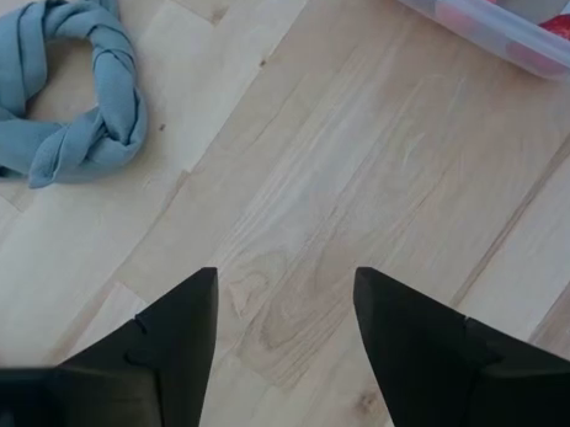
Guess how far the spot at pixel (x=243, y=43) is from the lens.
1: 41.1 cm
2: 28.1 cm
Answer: 2
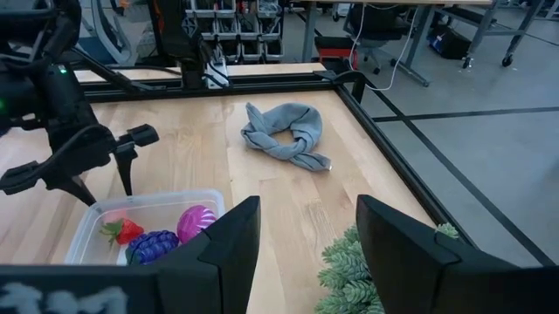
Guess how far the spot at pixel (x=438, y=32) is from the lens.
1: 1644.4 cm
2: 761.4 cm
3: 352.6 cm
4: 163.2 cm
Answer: 3
